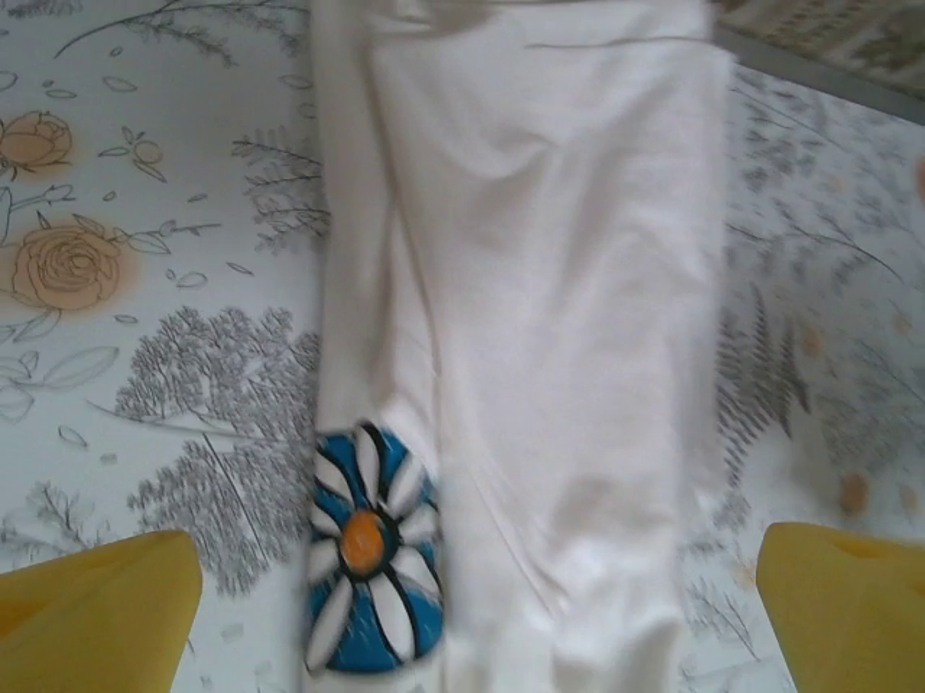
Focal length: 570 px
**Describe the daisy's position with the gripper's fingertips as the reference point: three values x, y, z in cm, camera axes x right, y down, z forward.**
-2.9, 3.4, 6.7

